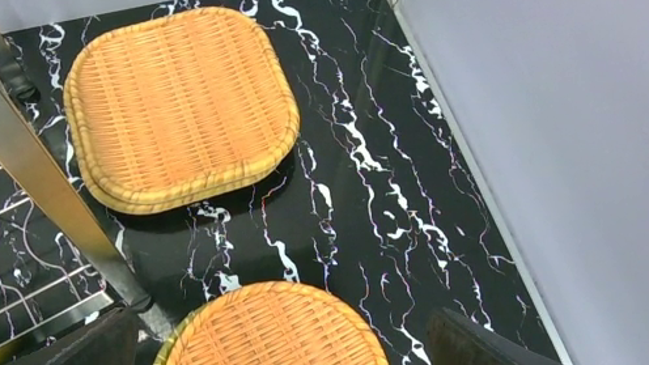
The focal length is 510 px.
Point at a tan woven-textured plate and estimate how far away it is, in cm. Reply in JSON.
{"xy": [183, 113], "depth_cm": 50.0}
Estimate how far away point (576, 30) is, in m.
0.376
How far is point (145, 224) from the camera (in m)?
0.480
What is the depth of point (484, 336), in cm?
11.6
